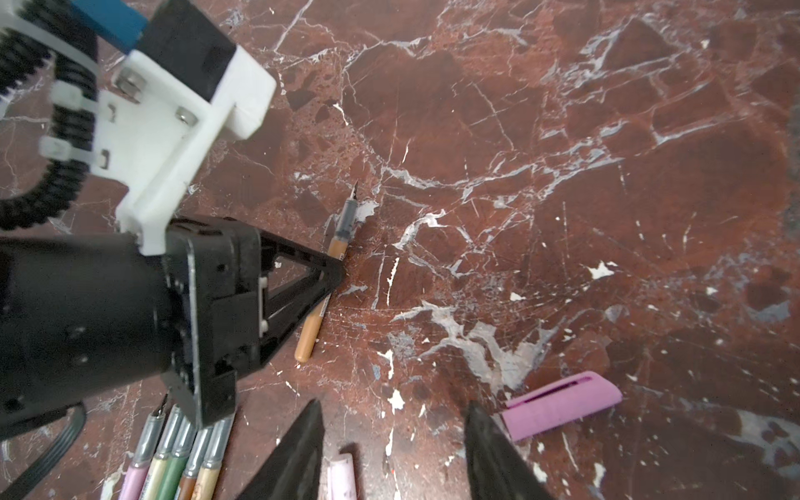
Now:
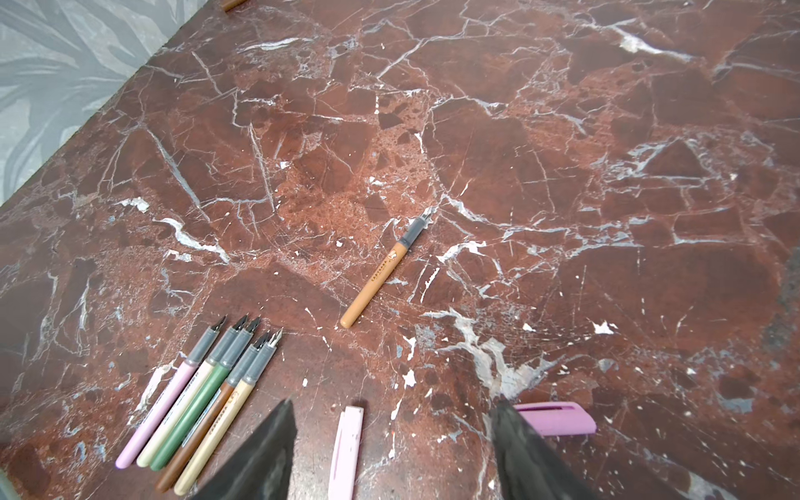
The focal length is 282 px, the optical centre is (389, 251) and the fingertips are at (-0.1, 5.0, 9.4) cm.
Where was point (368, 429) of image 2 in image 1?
[363, 477]
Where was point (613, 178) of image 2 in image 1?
[571, 87]
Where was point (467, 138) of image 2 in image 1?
[394, 91]
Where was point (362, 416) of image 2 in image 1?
[352, 464]
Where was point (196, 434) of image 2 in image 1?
out of view
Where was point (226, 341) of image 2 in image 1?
[174, 424]
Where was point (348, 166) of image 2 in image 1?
[266, 167]
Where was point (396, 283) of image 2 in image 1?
[354, 291]
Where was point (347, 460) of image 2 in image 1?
out of view
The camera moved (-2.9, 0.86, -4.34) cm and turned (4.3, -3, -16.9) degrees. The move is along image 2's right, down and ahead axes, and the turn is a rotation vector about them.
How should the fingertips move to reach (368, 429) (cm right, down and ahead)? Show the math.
Same point in image 1: (363, 477)
Lens distortion: small
Corrected for the turn = (363, 477) rotated by (-4.3, 3, 16.9) degrees = (305, 495)
Disparity in y = 495 - 429 = 66 px
Pixels from centre = 495 - 251 = 244 px
Depth = (focal length * move down - pixels from centre * move ahead) / disparity = (282 * 0.86 - 244 * (-4.34)) / 66 = (242.52 - (-1058.96)) / 66 = 1301.48 / 66 = 19.7 cm
Right of the camera ~ -1.5 cm
Down from the camera ~ 11.6 cm
From the fingertips = (right, down, depth) - fingertips = (-1.5, 11.6, 19.7) - (-0.1, 5.0, 9.4) = (-1.4, 6.6, 10.3) cm
Would the fingertips close on that exact spot? no
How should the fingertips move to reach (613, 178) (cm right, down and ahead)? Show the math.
Same point in image 1: (571, 87)
Lens distortion: small, but non-square pixels can throw off triangulation
Depth ~ 24.4 cm
Right of the camera ~ 19.5 cm
Down from the camera ~ -6.0 cm
From the fingertips = (right, down, depth) - fingertips = (19.5, -6.0, 24.4) - (-0.1, 5.0, 9.4) = (19.6, -11.0, 15.0) cm
Would the fingertips close on that exact spot? no
